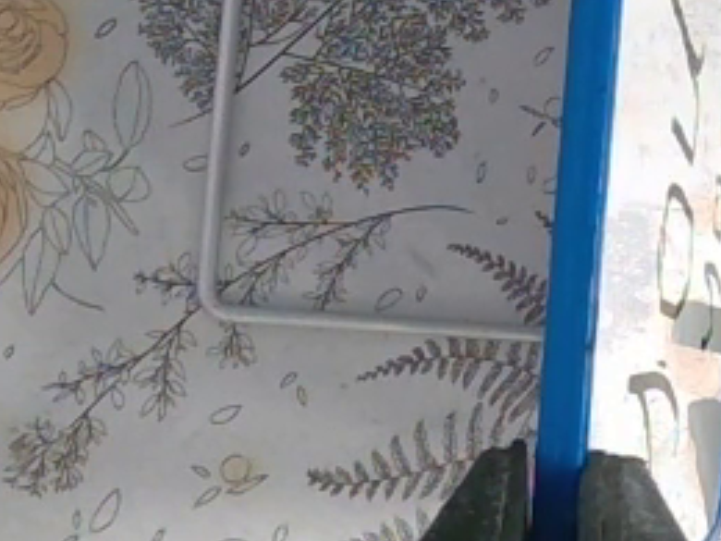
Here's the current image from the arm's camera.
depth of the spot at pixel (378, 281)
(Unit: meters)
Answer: 0.320 m
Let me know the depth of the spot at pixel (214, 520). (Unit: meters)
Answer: 0.308 m
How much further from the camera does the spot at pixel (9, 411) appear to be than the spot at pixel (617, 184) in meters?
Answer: 0.152 m
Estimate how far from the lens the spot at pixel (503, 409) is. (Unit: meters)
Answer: 0.332 m
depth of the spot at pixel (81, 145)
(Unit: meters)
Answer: 0.296 m
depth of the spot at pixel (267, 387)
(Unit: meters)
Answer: 0.311 m
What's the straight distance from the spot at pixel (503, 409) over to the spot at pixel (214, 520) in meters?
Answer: 0.083 m
